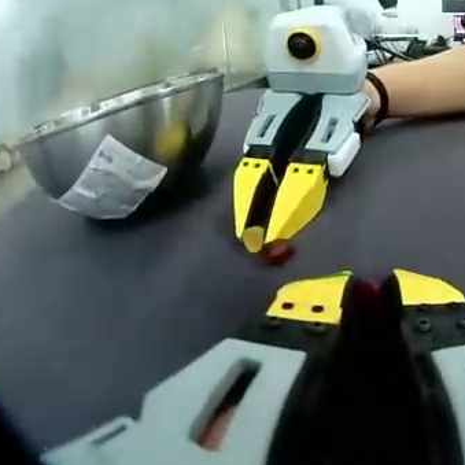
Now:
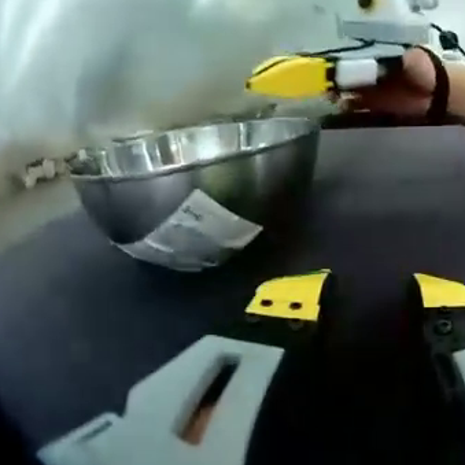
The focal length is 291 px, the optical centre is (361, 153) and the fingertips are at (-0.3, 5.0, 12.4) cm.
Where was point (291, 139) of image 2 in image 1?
[195, 82]
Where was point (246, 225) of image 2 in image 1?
[151, 166]
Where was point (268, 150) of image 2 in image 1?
[174, 93]
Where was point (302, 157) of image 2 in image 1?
[206, 99]
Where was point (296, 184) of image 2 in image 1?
[201, 127]
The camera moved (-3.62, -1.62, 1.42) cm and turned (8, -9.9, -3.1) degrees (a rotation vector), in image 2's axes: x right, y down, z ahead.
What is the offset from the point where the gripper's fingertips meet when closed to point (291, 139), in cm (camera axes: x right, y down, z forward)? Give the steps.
Same point in image 1: (195, 82)
Lens distortion: too large to triangulate
Estimated depth ~ 15.5 cm
Right of the camera = (x - centre x) * depth / focal length = (291 - 361) * 15.5 / 291 = -3.7 cm
Down from the camera = (y - centre y) * depth / focal length = (139 - 153) * 15.5 / 291 = -0.7 cm
Offset = (right, down, depth) - fingertips = (-3.7, -0.7, 15.5) - (-0.3, 5.0, 12.4) = (-3.4, -5.7, 3.1) cm
If I closed now, would that point be between the fingertips? no
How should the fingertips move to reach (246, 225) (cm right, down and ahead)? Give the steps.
Same point in image 1: (151, 166)
Lens distortion: too large to triangulate
Estimated depth ~ 14.5 cm
Right of the camera ~ -6.3 cm
Down from the camera ~ 3.9 cm
Offset = (right, down, depth) - fingertips = (-6.3, 3.9, 14.5) - (-0.3, 5.0, 12.4) = (-6.0, -1.1, 2.1) cm
If I closed now, would that point be between the fingertips? no
